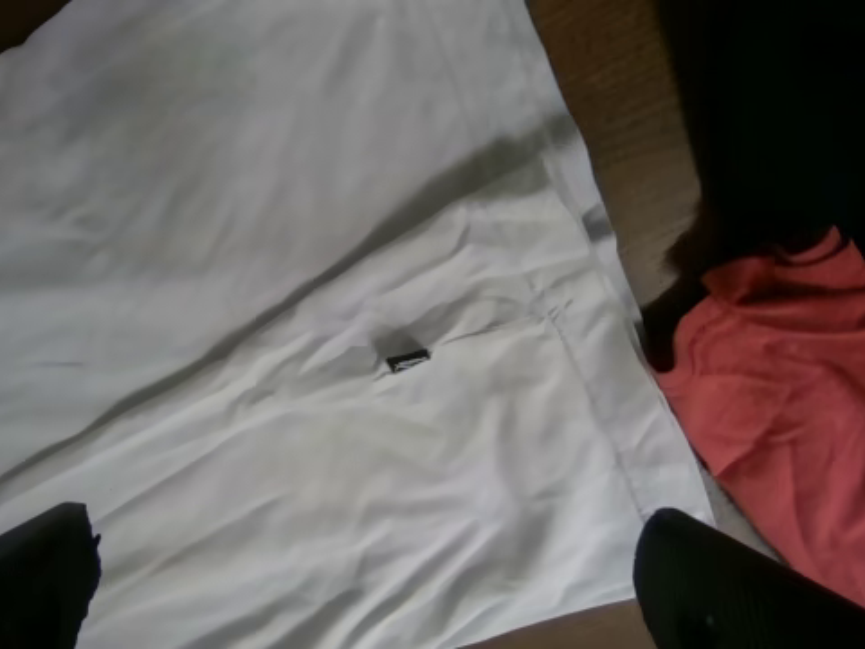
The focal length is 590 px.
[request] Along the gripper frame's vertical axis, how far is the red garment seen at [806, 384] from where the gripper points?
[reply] down: 3.9 centimeters
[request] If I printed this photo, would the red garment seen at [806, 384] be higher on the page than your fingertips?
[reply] yes
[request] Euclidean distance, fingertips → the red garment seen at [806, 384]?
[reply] 20.3 centimeters
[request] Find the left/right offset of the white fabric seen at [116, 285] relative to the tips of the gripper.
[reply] left: 10.4 centimeters
